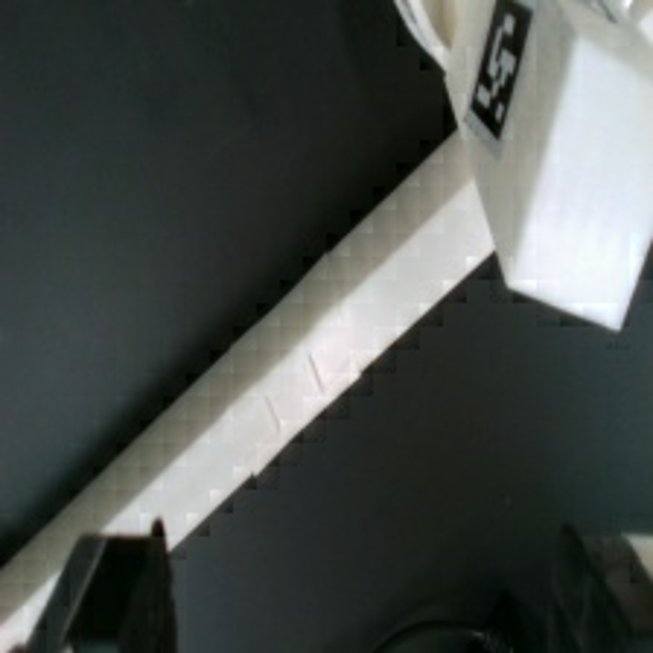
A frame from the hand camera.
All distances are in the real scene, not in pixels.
Distance from point (488, 616) to point (188, 74)? -> The distance from point (188, 74) to point (488, 616) is 23.7 centimeters.
Is point (188, 74) less than 10 centimeters away from where the picture was taken? Yes or no? -> no
How far does point (129, 118) lie from the point of view of this shot? -> The camera sees point (129, 118) at a depth of 17.9 centimeters.
What distance separates point (129, 118) from point (572, 435)? -> The distance of point (129, 118) from point (572, 435) is about 23.5 centimeters.
I need to know: is point (155, 240) nearer the camera than point (488, 616) is? Yes or no? -> yes
distance from camera to point (459, 572)? -> The distance between the camera and point (459, 572) comes out to 26.6 centimeters.
